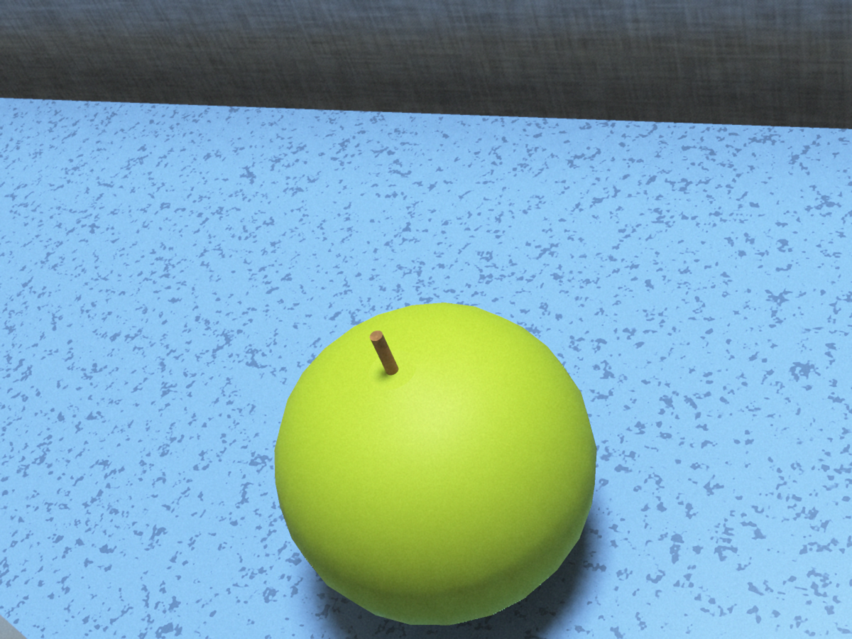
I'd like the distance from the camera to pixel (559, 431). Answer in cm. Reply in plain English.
Roughly 22.3 cm from the viewpoint.
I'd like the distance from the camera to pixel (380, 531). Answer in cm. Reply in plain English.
Roughly 21.5 cm from the viewpoint.
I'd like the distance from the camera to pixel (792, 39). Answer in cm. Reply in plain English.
Roughly 34.7 cm from the viewpoint.
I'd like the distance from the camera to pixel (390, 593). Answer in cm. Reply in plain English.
Roughly 22.2 cm from the viewpoint.
